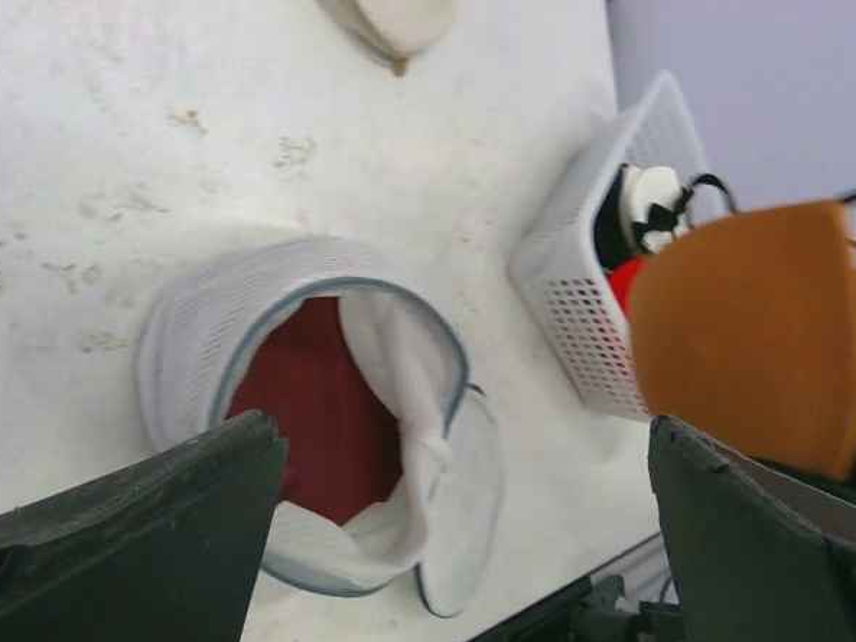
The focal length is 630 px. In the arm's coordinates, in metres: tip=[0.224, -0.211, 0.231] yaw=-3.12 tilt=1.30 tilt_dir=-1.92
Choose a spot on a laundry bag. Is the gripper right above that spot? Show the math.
Laundry bag: pixel (425, 533)
Going straight down, the gripper lands at: (82, 457)
Gap right in the image ≈ 0.131 m
Gap up in the image ≈ -0.033 m
Image right, in the arm's axes = (cos(yaw), sin(yaw)) = (cos(-3.12), sin(-3.12)) = (-1.000, -0.022)
Image up, in the arm's axes = (-sin(yaw), cos(yaw)) = (0.022, -1.000)
Move = gap right · image right + gap up · image up = 0.131 · (-1.000, -0.022) + (-0.033) · (0.022, -1.000) = (-0.132, 0.030) m
Goal = tip + move = (0.224, -0.211) + (-0.132, 0.030) = (0.092, -0.181) m
Length of the move = √((-0.132)² + 0.030²) = 0.135 m
Lined up (within 0.02 m)? 0.135 ≥ 0.02, so no
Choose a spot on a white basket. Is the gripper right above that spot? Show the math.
White basket: pixel (565, 309)
Going straight down, the gripper lands at: (82, 457)
Gap right in the image ≈ 0.344 m
Gap up in the image ≈ 0.150 m
Image right, in the arm's axes = (cos(yaw), sin(yaw)) = (cos(-3.12), sin(-3.12)) = (-1.000, -0.022)
Image up, in the arm's axes = (-sin(yaw), cos(yaw)) = (0.022, -1.000)
Move = gap right · image right + gap up · image up = 0.344 · (-1.000, -0.022) + 0.150 · (0.022, -1.000) = (-0.341, -0.158) m
Goal = tip + move = (0.224, -0.211) + (-0.341, -0.158) = (-0.117, -0.369) m
Length of the move = √((-0.341)² + (-0.158)²) = 0.376 m
Lined up (within 0.02 m)? 0.376 ≥ 0.02, so no
